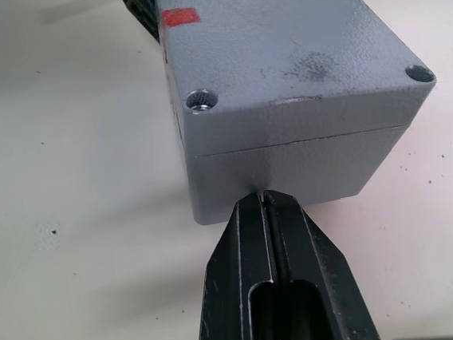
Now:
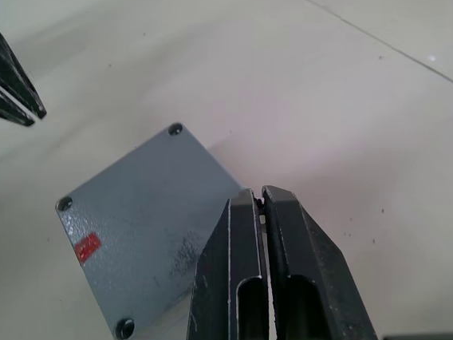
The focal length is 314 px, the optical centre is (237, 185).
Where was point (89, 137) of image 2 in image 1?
out of view
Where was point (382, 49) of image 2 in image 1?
out of view
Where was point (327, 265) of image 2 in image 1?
on the gripper
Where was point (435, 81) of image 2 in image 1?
out of view
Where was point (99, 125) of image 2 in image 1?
out of view
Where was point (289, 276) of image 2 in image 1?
on the gripper
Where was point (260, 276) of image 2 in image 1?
on the gripper
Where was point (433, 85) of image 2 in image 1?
out of view
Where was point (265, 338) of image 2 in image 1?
on the gripper
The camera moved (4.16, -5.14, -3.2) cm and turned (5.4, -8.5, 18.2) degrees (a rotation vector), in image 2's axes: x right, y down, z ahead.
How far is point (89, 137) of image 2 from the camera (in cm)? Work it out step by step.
In image 1: out of view, so can't triangulate
Estimated depth ≈ 23.8 cm
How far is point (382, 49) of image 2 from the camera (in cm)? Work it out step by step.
In image 1: out of view, so can't triangulate
Estimated depth ≈ 23.6 cm
